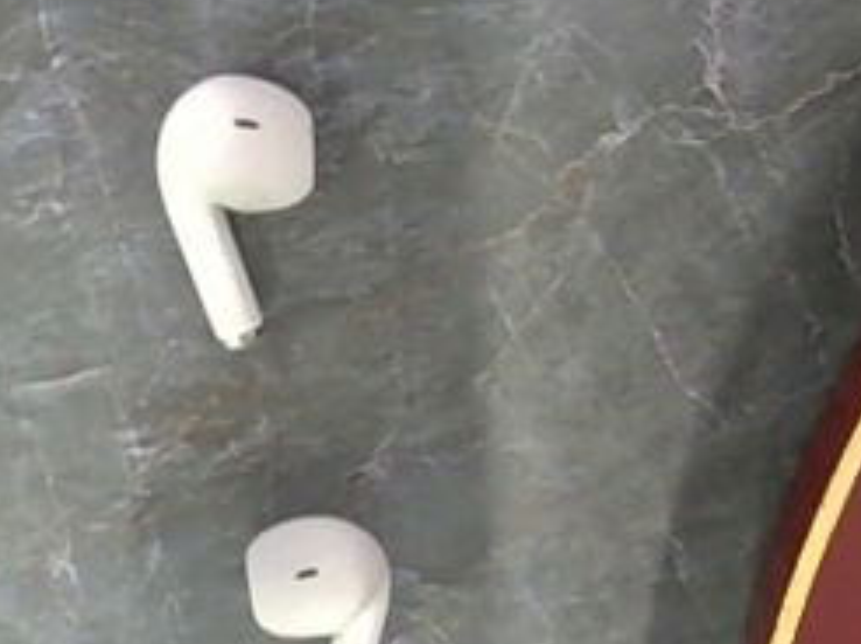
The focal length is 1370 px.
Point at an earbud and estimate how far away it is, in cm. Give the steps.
Location: (236, 152)
Opposite edges: (236, 75), (236, 348)
Span in pixels = 348 − 75 = 273 px
True span ≈ 3.2 cm
Distance = focal length × true span ÷ span in pixels = 1370 × 3.2 ÷ 273 = 16.1 cm
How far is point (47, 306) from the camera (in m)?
0.170
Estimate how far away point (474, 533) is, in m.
0.181
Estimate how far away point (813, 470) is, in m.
0.166
